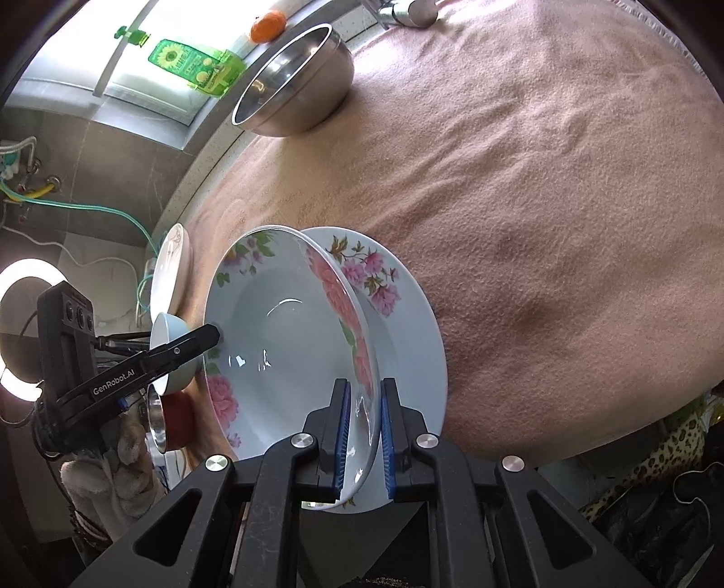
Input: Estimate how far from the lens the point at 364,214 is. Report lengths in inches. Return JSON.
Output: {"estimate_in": 7.6}
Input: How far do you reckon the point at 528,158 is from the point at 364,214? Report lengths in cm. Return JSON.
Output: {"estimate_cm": 12.1}
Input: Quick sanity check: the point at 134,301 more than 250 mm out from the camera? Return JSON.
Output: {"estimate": true}
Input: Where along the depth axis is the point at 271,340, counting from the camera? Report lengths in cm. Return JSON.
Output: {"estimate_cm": 18.6}
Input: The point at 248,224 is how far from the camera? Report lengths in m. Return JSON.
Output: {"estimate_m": 0.280}
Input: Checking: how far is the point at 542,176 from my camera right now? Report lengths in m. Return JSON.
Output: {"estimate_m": 0.126}
